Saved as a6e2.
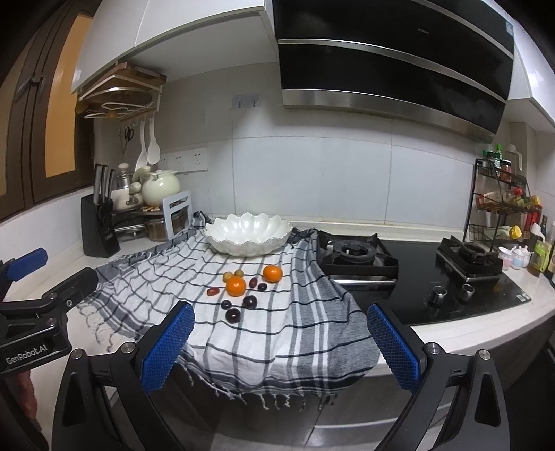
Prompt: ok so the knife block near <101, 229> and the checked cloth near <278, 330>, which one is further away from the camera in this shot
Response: The knife block.

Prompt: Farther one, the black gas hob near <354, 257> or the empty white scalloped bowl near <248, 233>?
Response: The empty white scalloped bowl.

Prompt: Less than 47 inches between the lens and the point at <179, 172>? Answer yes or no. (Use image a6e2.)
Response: Yes.

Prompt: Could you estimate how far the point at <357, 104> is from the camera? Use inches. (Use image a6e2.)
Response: 21.1 inches.

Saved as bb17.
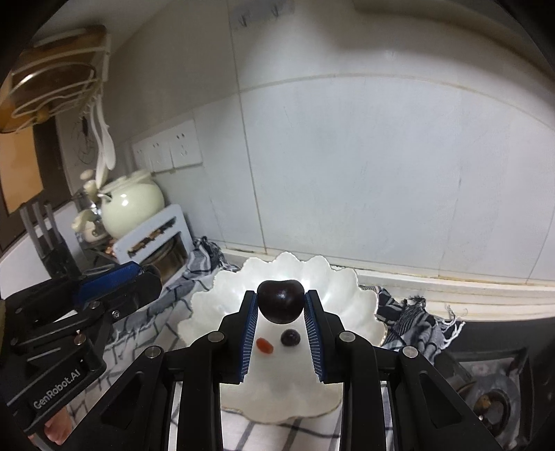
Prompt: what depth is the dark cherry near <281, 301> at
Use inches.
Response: 4.6 inches.

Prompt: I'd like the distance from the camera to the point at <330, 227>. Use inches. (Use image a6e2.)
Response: 31.0 inches.

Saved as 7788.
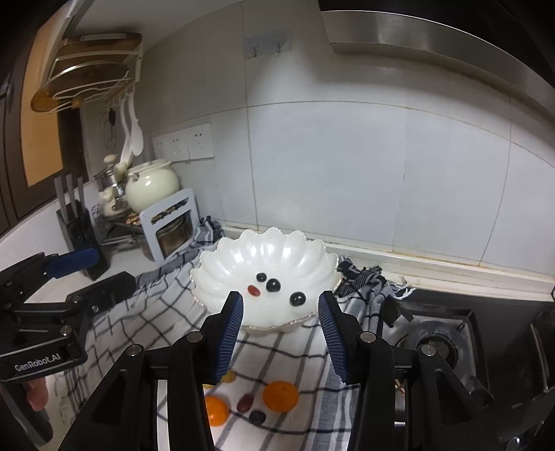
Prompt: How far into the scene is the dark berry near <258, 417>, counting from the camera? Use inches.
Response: 7.8 inches.

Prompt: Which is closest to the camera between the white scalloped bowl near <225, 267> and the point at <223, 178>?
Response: The white scalloped bowl near <225, 267>.

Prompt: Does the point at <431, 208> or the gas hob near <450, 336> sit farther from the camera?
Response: The point at <431, 208>.

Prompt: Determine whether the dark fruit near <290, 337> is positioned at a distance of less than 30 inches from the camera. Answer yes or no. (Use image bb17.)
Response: Yes.

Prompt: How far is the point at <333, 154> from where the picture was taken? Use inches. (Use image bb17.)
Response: 11.1 inches.

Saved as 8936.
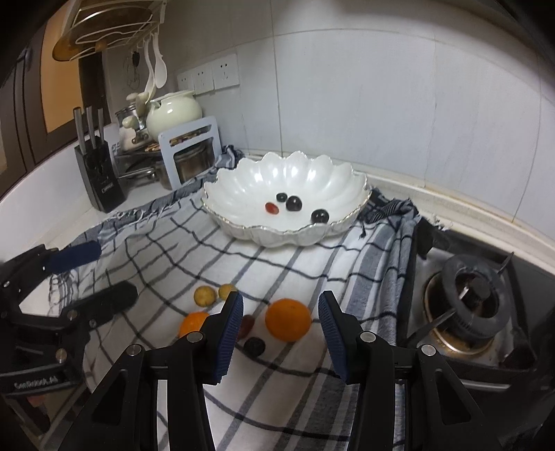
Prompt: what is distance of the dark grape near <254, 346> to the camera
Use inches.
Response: 7.6 inches.

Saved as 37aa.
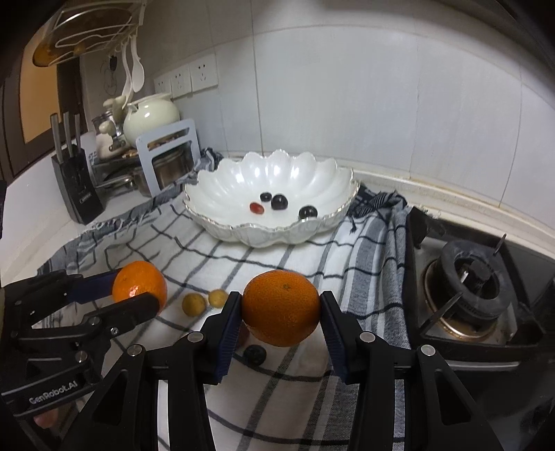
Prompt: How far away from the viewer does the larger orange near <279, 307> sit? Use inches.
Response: 4.0 inches.

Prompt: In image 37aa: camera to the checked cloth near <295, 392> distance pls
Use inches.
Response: 5.8 inches.

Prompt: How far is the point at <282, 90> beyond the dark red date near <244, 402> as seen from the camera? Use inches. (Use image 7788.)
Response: 5.5 inches.

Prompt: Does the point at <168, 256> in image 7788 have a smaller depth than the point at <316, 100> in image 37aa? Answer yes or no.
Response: No.

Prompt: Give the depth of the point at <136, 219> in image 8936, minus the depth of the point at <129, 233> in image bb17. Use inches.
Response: 3.8 inches.

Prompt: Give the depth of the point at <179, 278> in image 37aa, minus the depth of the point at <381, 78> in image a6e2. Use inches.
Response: -7.7 inches.

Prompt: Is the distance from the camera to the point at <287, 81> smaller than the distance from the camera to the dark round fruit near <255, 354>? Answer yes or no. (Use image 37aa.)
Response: No.

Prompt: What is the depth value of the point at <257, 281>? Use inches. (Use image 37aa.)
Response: 4.6 inches.

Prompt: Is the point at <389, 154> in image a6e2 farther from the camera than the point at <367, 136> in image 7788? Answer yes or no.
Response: Yes.

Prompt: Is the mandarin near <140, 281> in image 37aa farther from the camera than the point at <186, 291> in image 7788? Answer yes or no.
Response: No.

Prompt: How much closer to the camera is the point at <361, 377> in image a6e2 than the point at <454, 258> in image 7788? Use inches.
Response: 4.3 inches.

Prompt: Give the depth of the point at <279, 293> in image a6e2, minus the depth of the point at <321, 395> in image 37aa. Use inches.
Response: 12.6 inches.

